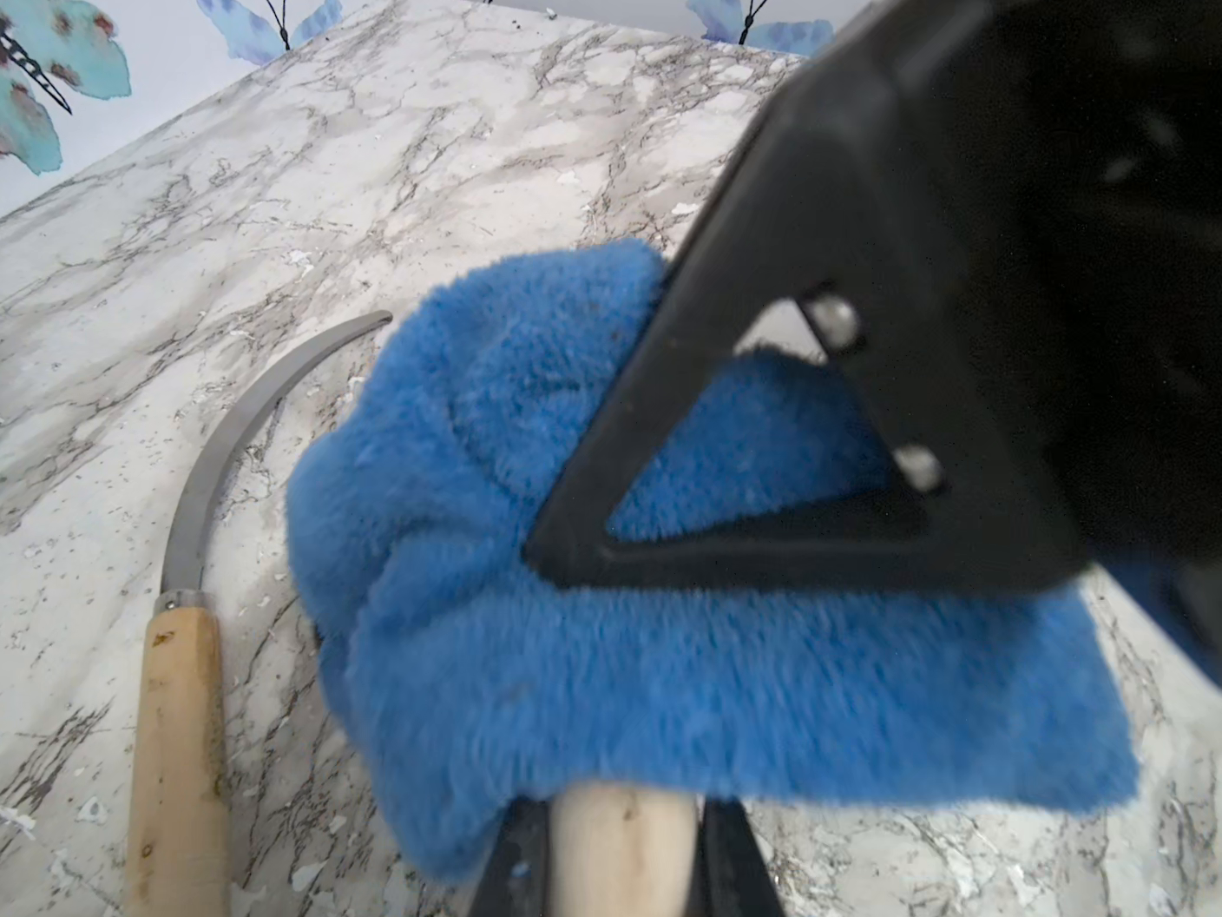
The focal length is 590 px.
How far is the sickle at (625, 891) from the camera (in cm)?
7.5
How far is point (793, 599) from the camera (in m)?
0.086
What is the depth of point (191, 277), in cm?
32.6
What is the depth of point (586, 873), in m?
0.076
